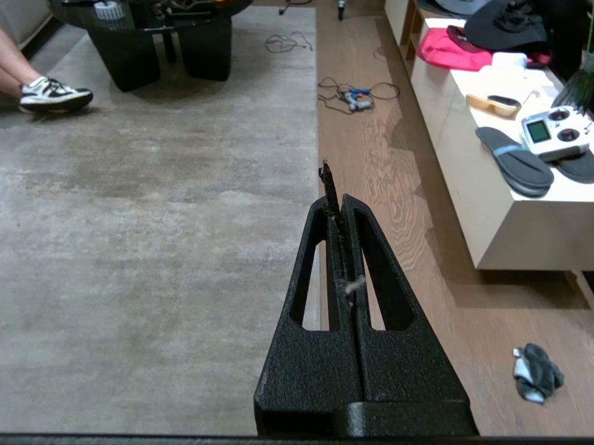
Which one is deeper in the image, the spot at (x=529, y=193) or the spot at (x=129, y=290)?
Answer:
the spot at (x=129, y=290)
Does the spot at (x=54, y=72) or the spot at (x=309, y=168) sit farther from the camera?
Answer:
the spot at (x=54, y=72)
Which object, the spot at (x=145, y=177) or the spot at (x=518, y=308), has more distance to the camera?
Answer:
the spot at (x=145, y=177)
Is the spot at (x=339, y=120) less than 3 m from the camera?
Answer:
yep
